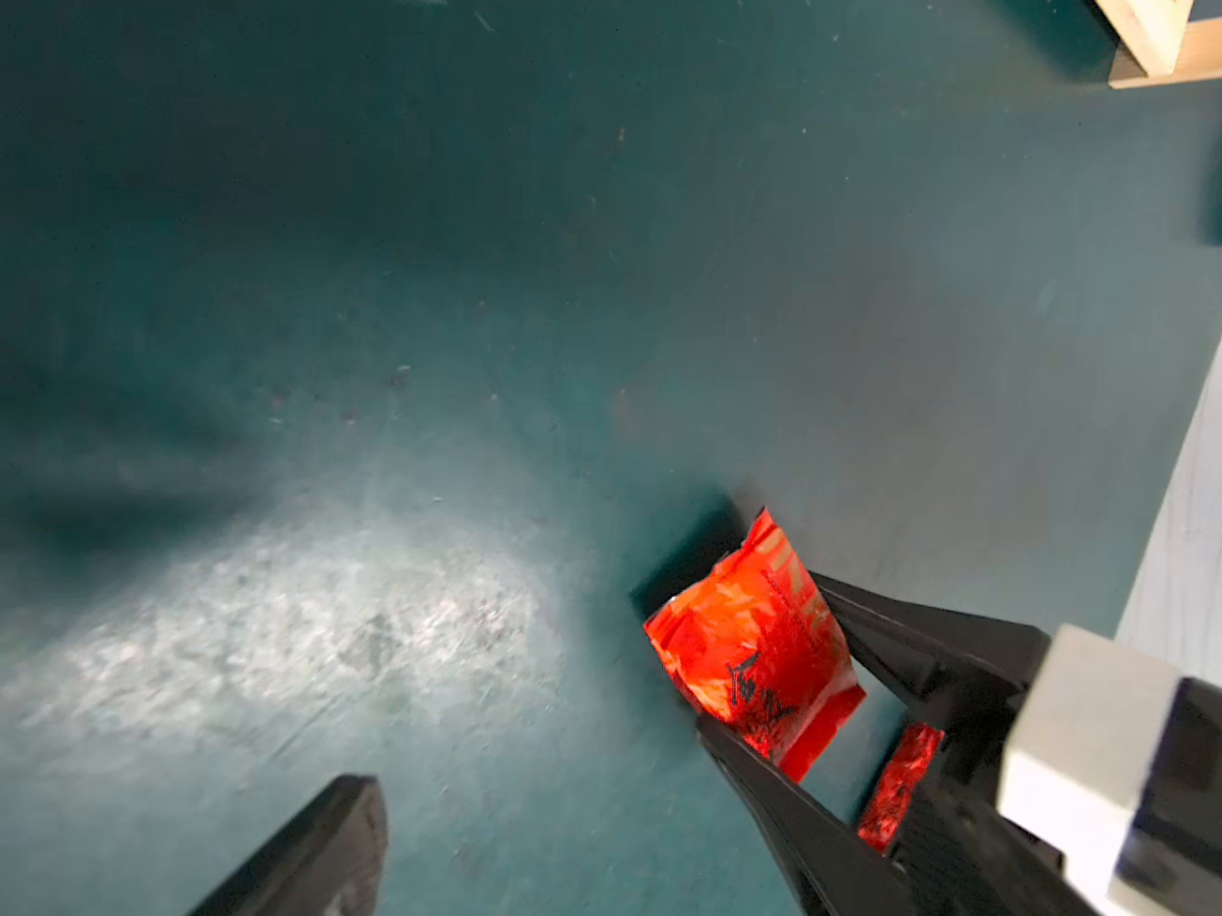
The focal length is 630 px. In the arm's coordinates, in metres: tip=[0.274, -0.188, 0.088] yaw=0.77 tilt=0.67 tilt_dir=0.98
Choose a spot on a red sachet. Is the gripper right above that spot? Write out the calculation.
Red sachet: pixel (747, 637)
Going straight down, the gripper lands at: (452, 595)
Offset right in the image ≈ 0.082 m
Offset up in the image ≈ -0.033 m
Image right, in the arm's axes = (cos(yaw), sin(yaw)) = (cos(0.77), sin(0.77)) = (0.718, 0.696)
Image up, in the arm's axes = (-sin(yaw), cos(yaw)) = (-0.696, 0.718)
Move = offset right · image right + offset up · image up = 0.082 · (0.718, 0.696) + (-0.033) · (-0.696, 0.718) = (0.082, 0.033) m
Goal = tip + move = (0.274, -0.188) + (0.082, 0.033) = (0.356, -0.155) m
Distance to move = √(0.082² + 0.033²) = 0.088 m
Lined up (within 0.02 m)? 0.088 ≥ 0.02, so no
